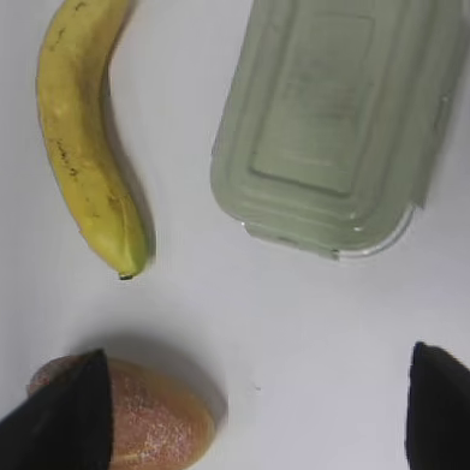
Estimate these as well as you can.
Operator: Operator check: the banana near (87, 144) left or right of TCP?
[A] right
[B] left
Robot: [B]
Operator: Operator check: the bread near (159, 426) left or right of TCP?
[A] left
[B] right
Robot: [A]
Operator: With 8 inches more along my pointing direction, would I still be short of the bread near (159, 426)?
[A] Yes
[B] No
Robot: [B]
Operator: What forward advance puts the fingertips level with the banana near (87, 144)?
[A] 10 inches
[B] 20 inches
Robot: [A]
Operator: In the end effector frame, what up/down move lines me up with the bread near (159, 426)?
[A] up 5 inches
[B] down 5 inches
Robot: [B]
